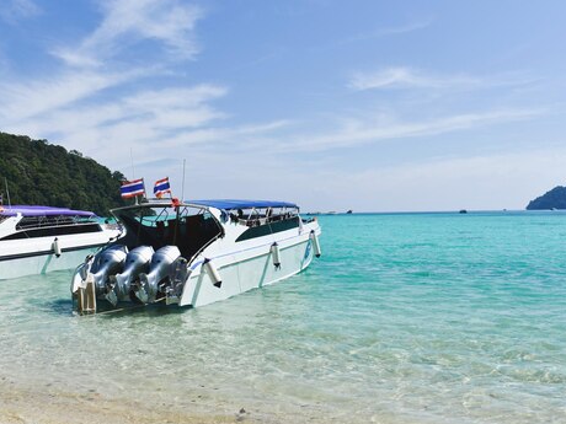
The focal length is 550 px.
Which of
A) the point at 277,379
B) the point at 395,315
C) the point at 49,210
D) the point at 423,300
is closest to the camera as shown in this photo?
the point at 277,379

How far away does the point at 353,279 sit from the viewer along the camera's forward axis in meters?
19.3

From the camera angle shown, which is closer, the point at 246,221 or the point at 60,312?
the point at 60,312

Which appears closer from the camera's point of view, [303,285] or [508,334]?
[508,334]

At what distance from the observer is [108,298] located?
1203 centimetres

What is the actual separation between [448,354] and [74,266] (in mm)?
16144

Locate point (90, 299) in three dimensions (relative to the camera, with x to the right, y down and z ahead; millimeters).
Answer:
(-4212, 1911, 11873)

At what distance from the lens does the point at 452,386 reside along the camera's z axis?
723cm

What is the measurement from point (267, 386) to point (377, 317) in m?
5.25

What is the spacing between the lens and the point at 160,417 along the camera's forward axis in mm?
5996

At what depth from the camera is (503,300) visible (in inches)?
572

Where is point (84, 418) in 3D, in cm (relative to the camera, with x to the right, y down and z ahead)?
(-212, 220, 583)

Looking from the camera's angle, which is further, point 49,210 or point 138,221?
point 49,210

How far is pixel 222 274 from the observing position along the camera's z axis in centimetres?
1336

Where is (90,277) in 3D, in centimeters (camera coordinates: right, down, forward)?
(-425, 144, 1196)

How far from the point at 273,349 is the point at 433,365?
8.36 ft

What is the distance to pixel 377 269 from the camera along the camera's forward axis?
22.8 m

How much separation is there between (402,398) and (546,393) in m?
1.84

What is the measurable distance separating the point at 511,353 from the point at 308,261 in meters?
12.4

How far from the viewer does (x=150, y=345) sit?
9.33 metres

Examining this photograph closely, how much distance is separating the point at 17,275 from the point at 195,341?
11165 millimetres

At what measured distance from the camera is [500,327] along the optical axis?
36.0ft

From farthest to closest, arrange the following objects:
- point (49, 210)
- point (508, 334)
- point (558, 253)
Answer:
point (558, 253)
point (49, 210)
point (508, 334)
